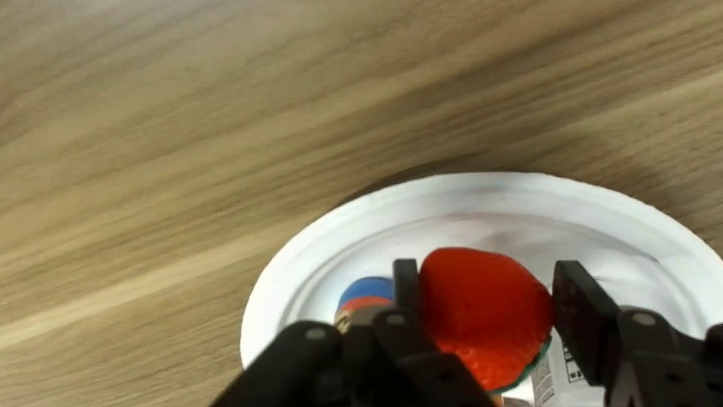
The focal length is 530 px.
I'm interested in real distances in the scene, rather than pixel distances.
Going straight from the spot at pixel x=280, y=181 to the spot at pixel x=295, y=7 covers seven centimetres.
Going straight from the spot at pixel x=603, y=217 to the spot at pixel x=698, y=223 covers five centimetres.
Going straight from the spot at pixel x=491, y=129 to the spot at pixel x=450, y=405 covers twelve centimetres.
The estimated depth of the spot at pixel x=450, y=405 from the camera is nine centimetres.
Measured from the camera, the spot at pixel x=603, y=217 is eighteen centimetres away.
